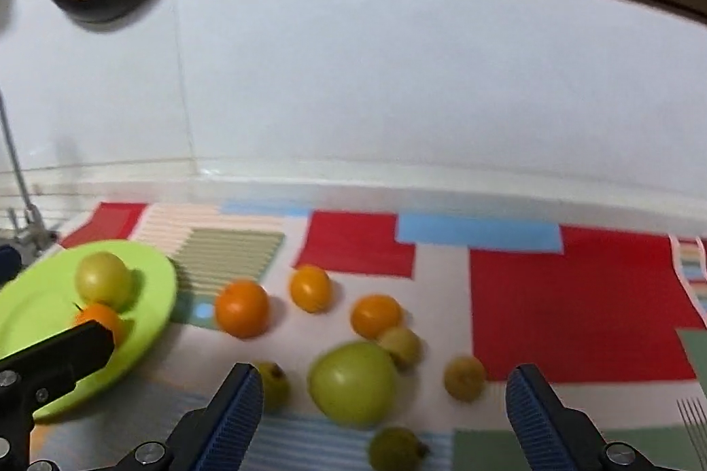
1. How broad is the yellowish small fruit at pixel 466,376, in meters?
Approximately 0.026 meters.
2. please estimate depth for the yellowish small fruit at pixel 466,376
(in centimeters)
The camera is 23.2 centimeters from the yellowish small fruit at pixel 466,376.
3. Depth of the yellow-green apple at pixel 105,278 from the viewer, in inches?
Roughly 10.8 inches from the viewpoint.
